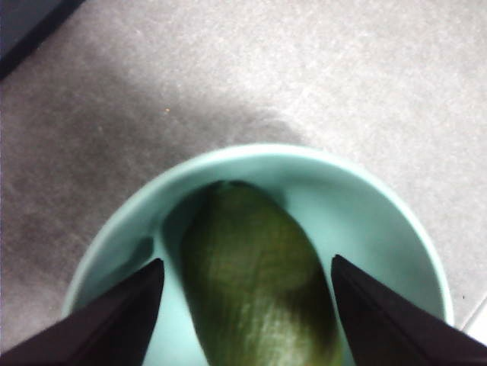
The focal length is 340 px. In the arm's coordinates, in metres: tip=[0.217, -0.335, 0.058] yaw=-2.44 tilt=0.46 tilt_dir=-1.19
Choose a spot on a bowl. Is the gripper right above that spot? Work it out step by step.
Bowl: at (358, 194)
Where the gripper would land: (252, 266)
Error right in the picture ≈ 0.036 m
Error up in the picture ≈ 0.025 m
Picture right, in the arm's axes = (cos(yaw), sin(yaw)) = (cos(-2.44), sin(-2.44)) = (-0.764, -0.645)
Picture up, in the arm's axes = (-sin(yaw), cos(yaw)) = (0.645, -0.764)
Move = error right * picture right + error up * picture up = 0.036 * (-0.764, -0.645) + 0.025 * (0.645, -0.764) = (-0.011, -0.042) m
New position = tip + move = (0.217, -0.335) + (-0.011, -0.042) = (0.206, -0.377) m
Distance to move = sqrt((-0.011)^2 + (-0.042)^2) = 0.043 m
Lined up (within 0.02 m)? 0.043 >= 0.02, so no
